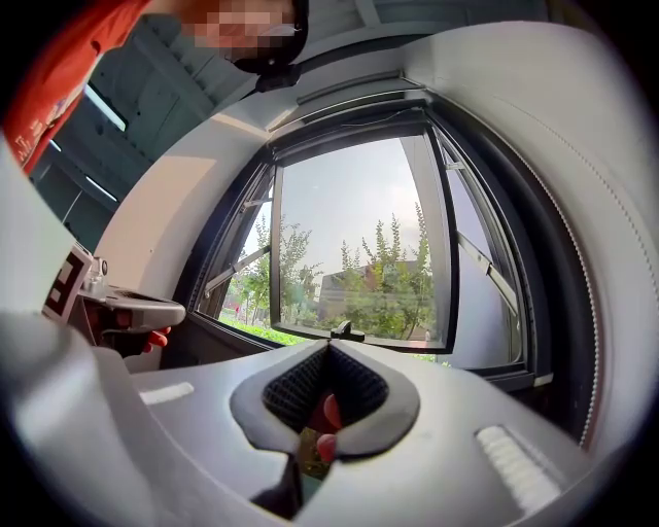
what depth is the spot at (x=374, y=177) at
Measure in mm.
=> 521 millimeters.
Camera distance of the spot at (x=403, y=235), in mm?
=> 488 millimeters.
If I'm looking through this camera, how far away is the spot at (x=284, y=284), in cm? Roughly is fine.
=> 66 centimeters.
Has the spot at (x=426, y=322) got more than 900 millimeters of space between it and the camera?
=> No.
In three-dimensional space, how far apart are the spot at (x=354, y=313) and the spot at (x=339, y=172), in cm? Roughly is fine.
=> 55 centimeters.
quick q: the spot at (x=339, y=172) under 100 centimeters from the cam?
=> Yes.
